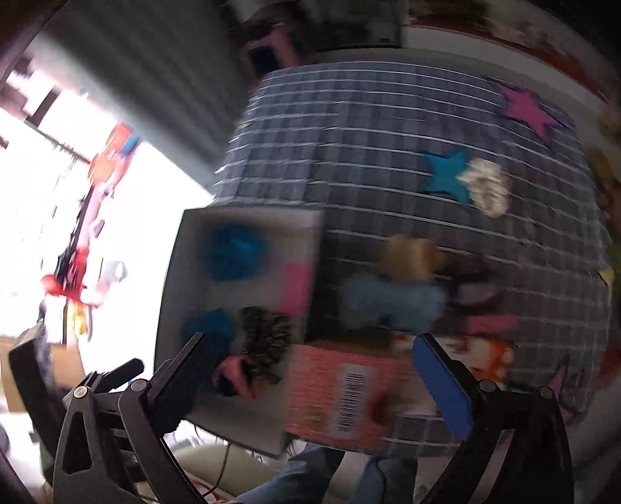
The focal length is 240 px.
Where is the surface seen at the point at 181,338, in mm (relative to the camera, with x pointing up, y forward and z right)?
(-127, 307, -194)

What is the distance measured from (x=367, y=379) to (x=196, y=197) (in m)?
1.313

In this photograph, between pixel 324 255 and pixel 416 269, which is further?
pixel 324 255

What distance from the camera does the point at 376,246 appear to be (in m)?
0.325

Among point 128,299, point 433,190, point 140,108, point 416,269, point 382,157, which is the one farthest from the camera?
point 128,299

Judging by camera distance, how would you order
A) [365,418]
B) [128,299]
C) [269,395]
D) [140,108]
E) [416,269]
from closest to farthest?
1. [365,418]
2. [416,269]
3. [269,395]
4. [140,108]
5. [128,299]

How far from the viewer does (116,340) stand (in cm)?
113.8

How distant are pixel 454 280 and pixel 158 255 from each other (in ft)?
4.575

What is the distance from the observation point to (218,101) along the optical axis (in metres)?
0.966

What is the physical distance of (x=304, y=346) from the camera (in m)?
0.172

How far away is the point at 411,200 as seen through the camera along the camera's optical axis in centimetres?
32.8

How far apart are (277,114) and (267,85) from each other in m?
0.135

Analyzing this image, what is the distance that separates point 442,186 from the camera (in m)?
0.321

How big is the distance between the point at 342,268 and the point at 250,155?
0.923 ft

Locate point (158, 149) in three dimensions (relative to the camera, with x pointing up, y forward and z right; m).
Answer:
(0.421, 0.760, -0.606)

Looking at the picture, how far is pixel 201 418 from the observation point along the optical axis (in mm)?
232

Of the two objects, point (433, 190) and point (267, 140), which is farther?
point (267, 140)

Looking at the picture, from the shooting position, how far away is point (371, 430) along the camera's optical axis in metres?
0.139

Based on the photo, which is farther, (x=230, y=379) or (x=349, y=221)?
(x=349, y=221)

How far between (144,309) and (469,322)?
147.4 cm

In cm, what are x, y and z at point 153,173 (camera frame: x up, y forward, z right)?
(59.0, 141.6, -113.7)

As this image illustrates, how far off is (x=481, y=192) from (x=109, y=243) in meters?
2.101

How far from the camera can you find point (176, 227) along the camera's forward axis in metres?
1.192
